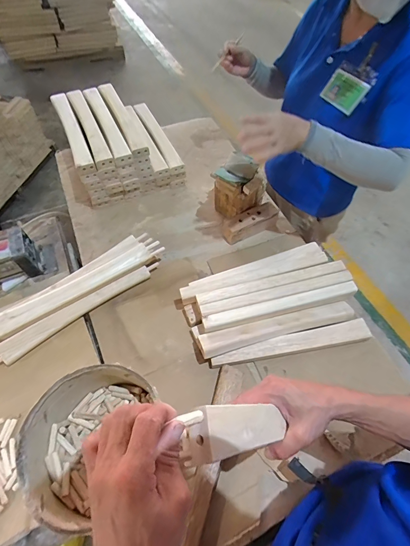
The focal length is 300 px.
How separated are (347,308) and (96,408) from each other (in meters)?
0.58

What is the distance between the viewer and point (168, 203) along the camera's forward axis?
91.7cm

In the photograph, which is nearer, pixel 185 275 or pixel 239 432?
pixel 239 432

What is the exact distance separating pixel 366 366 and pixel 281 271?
28.0 centimetres

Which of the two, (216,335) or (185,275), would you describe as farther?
(185,275)

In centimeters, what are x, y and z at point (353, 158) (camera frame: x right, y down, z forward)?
(29.7, -23.0, 60.5)

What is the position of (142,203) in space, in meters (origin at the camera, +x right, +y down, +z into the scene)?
(-0.190, -0.209, 0.914)

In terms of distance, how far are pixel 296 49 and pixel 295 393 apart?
818mm

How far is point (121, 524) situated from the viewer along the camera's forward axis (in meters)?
0.21

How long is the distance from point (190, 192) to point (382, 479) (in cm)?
79.7

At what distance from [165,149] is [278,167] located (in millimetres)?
346

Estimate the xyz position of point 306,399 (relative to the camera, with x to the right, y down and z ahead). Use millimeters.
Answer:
(129, 161, 385)

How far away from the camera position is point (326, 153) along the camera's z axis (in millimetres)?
586

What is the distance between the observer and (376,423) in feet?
1.27

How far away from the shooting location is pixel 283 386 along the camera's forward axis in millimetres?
396

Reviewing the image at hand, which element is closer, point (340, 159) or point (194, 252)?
point (340, 159)

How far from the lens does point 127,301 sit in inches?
29.06

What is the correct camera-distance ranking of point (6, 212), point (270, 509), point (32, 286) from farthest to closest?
point (6, 212) > point (32, 286) > point (270, 509)

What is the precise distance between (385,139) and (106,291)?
85.0 centimetres

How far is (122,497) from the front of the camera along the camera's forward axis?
0.22m

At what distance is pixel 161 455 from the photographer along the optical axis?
0.26 m

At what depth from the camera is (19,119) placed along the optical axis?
1.68 metres

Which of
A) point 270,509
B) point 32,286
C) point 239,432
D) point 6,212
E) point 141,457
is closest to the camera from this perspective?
point 141,457
